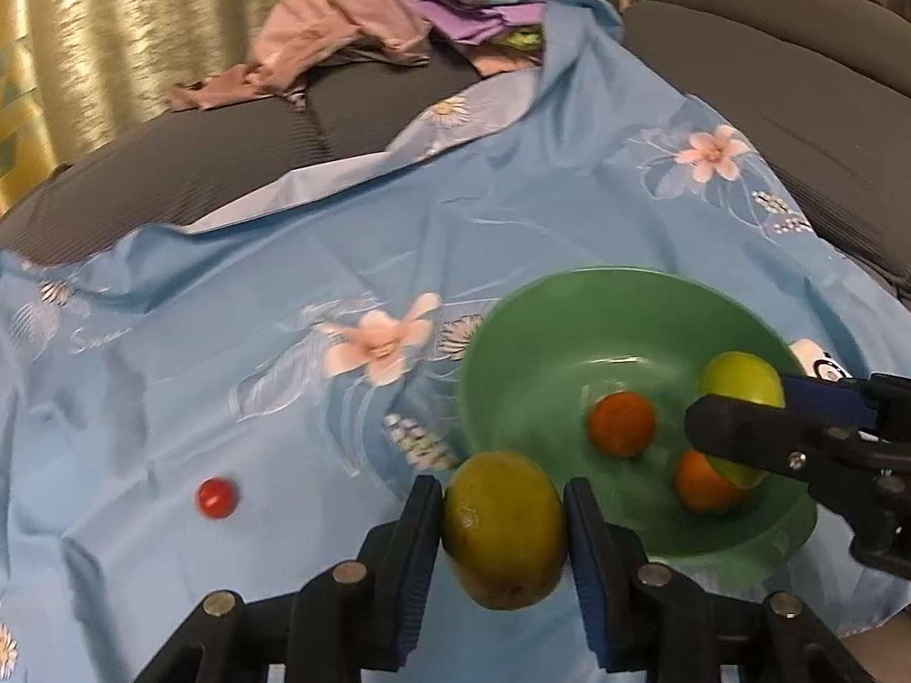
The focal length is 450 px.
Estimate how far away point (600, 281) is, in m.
0.293
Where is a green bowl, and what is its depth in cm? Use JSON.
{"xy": [577, 338], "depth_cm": 30.7}
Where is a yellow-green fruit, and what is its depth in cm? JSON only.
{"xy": [504, 533], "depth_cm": 9.7}
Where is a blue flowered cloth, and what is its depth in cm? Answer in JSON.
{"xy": [283, 354], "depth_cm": 30.2}
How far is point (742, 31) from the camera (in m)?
0.553
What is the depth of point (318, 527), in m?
0.246
